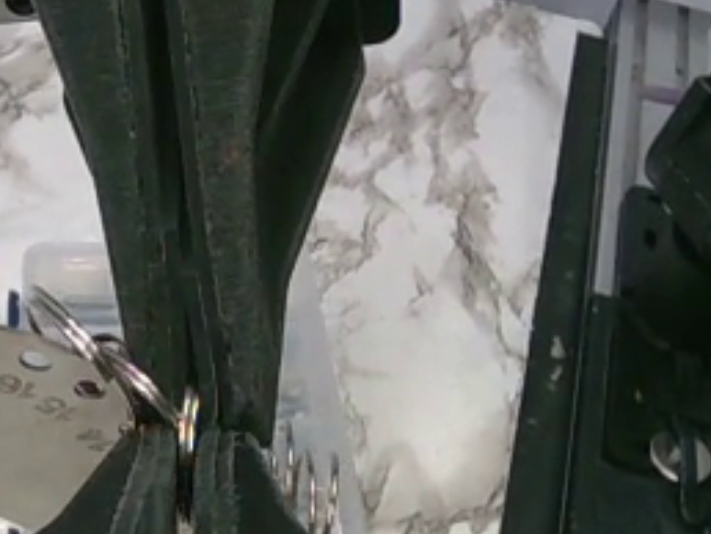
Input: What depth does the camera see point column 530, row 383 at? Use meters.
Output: around 0.549 meters
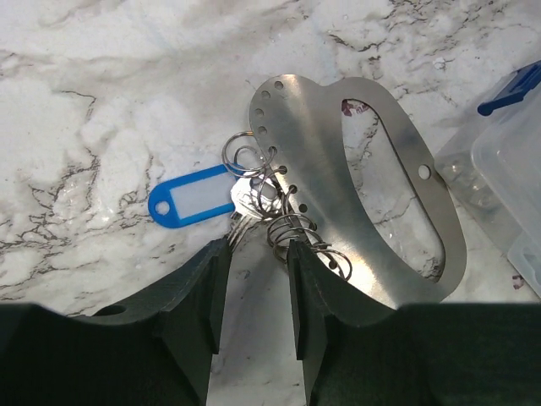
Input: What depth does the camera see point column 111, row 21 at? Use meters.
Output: around 0.149 meters
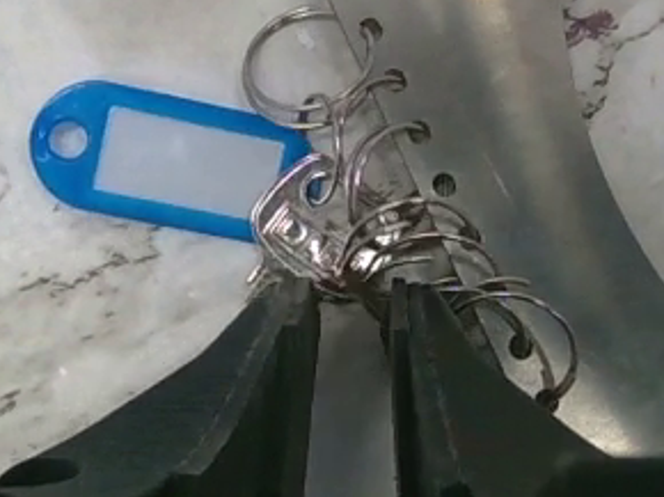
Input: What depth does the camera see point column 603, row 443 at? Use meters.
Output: around 0.158 meters
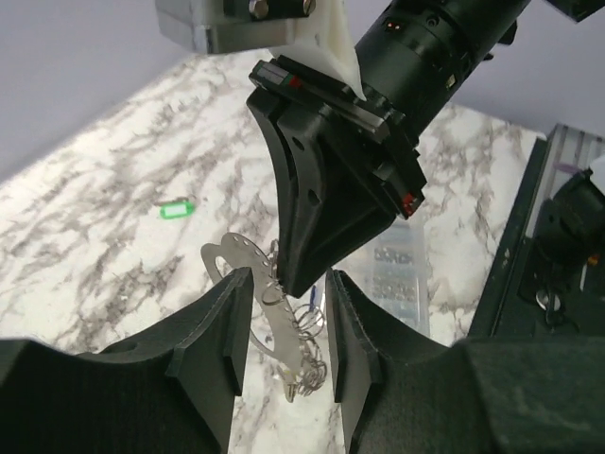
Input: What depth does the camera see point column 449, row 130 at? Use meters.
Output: around 0.687 meters
